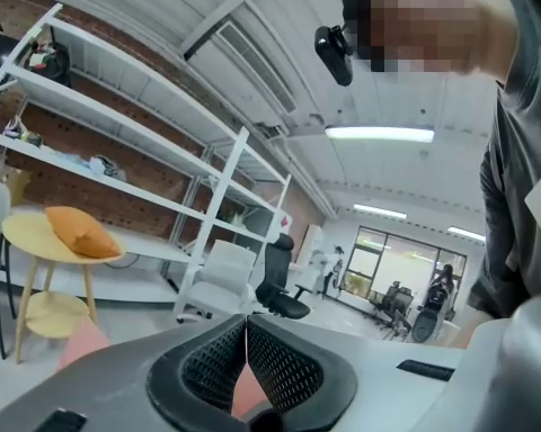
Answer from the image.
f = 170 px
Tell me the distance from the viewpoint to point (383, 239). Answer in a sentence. The range from the camera to point (383, 239) is 493 centimetres.
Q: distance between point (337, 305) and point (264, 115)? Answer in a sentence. The vector from point (337, 305) to point (264, 115) has a length of 500 centimetres.
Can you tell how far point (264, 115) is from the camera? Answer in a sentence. In this image, the depth of point (264, 115) is roughly 215 centimetres.
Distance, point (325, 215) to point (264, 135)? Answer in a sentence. Between point (325, 215) and point (264, 135), the distance is 393 centimetres.
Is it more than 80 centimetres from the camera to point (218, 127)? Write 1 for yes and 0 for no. 1
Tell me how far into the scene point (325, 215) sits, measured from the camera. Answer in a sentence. The depth of point (325, 215) is 582 centimetres.
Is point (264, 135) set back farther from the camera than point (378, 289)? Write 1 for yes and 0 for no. 0
